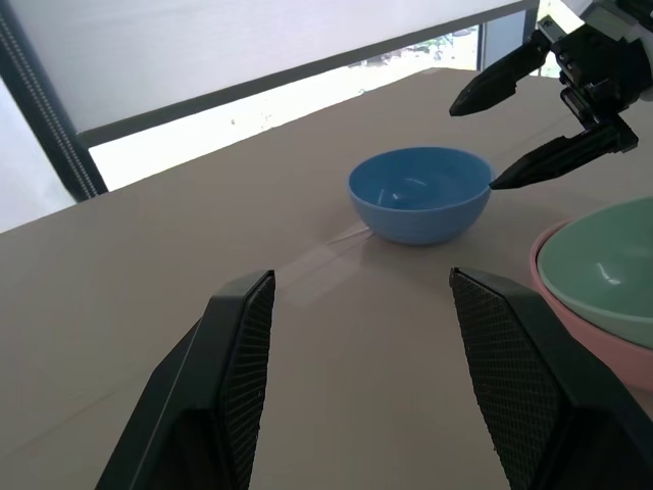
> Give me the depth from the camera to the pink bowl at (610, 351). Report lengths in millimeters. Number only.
208
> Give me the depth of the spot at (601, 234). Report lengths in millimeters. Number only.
280
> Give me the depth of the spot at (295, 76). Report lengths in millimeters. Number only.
889
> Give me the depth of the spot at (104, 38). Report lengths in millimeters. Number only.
682
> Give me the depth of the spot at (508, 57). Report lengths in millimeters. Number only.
299
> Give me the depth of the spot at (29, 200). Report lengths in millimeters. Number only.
687
